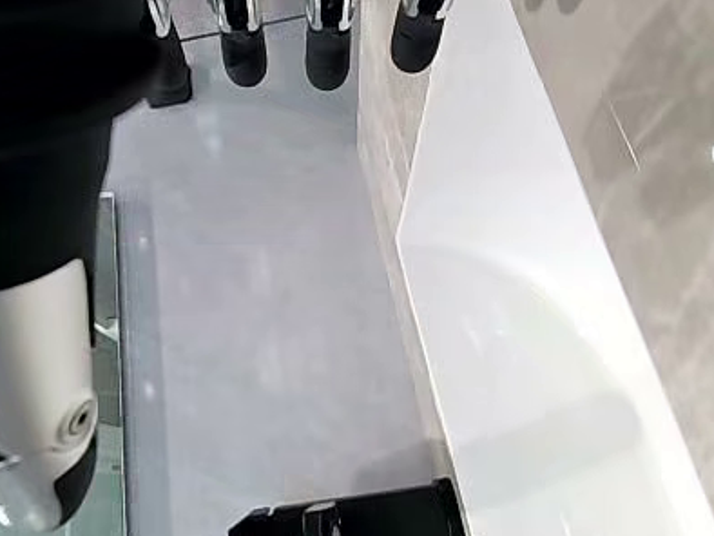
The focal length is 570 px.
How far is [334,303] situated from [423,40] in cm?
51.2

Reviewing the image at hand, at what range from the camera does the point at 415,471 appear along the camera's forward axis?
1.842 feet

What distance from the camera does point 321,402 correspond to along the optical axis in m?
0.598

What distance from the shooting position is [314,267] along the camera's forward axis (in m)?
0.670

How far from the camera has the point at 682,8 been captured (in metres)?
0.115

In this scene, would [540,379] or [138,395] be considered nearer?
[540,379]

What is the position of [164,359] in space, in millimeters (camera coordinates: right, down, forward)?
(-222, 106, 629)

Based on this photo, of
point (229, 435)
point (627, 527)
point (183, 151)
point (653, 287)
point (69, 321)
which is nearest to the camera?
point (69, 321)

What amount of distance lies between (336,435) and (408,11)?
0.502m

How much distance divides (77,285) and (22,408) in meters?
0.023

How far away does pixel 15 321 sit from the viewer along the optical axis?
0.066m

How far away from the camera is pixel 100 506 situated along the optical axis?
0.562m

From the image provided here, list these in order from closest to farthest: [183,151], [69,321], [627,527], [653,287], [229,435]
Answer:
[69,321], [653,287], [627,527], [229,435], [183,151]

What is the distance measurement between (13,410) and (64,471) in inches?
0.91

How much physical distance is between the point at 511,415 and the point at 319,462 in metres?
0.211

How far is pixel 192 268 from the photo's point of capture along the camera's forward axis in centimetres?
67.7

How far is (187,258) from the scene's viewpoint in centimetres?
68.3

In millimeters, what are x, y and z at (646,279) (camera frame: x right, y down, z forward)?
(69, 3, 149)

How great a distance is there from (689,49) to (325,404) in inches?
20.64

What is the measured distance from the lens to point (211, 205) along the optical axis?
0.711m

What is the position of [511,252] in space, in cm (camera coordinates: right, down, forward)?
(10.3, -1.0, 40.3)

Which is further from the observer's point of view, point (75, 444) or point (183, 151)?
point (183, 151)

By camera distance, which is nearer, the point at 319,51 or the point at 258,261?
the point at 319,51
